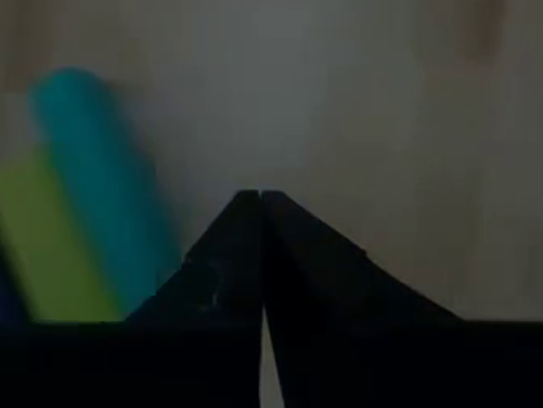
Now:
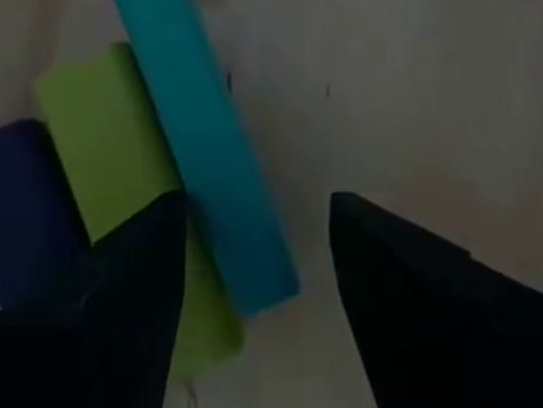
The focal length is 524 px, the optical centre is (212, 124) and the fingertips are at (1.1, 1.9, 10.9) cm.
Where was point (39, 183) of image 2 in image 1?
out of view
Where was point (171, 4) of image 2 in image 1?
[82, 115]
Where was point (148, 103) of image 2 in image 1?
[67, 199]
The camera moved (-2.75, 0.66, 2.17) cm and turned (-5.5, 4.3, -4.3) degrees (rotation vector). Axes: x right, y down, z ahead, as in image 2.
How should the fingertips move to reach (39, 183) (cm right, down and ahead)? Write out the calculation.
In image 1: out of view, so can't triangulate
Depth ≈ 12.2 cm
Right of the camera = (x - centre x) * depth / focal length = (39 - 212) * 12.2 / 524 = -4.0 cm
Down from the camera = (y - centre y) * depth / focal length = (183 - 124) * 12.2 / 524 = 1.4 cm
Offset = (right, down, depth) - fingertips = (-4.0, 1.4, 12.2) - (1.1, 1.9, 10.9) = (-5.1, -0.5, 1.3) cm
Would the fingertips close on that exact spot? no
